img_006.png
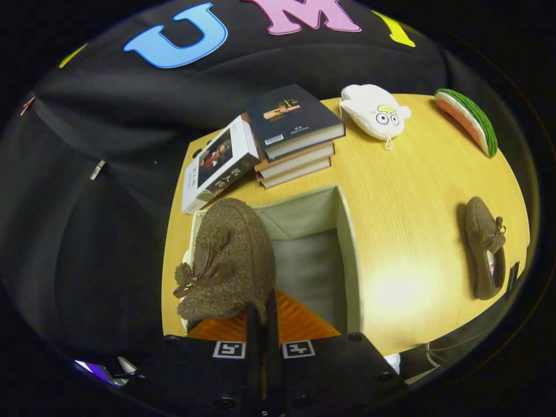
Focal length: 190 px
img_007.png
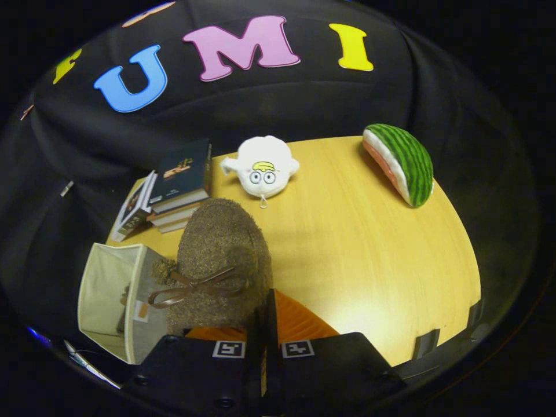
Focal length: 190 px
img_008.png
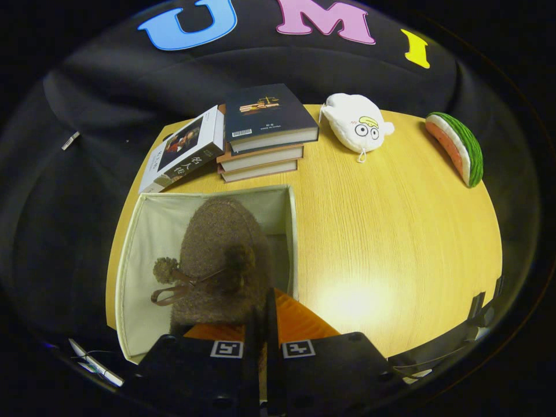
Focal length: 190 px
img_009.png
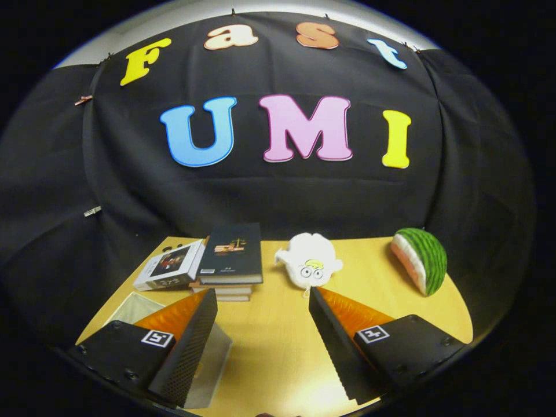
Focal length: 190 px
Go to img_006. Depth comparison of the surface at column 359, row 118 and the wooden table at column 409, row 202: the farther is the surface at column 359, row 118.
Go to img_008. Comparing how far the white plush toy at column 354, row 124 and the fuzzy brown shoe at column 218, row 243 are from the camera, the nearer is the fuzzy brown shoe.
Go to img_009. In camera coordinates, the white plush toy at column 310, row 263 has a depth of 48.8 centimeters.
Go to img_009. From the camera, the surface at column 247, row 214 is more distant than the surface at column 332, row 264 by 31.0 centimeters.
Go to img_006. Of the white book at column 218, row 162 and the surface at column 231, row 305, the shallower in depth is the surface at column 231, row 305.
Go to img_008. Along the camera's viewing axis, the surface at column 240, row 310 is 10.1 centimeters out.
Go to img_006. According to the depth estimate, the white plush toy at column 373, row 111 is 34.2 centimeters from the camera.
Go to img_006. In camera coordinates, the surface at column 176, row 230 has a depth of 52.2 centimeters.
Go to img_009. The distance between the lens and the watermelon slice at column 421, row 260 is 40.3 centimeters.
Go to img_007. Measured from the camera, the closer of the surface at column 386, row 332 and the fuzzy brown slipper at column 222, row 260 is the fuzzy brown slipper at column 222, row 260.
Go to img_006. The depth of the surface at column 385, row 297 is 26.4 centimeters.
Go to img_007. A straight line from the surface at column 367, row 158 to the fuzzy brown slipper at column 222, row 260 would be 57.3 centimeters long.
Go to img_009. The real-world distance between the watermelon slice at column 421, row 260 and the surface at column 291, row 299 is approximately 39.4 centimeters.
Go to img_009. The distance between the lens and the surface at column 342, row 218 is 82.9 centimeters.
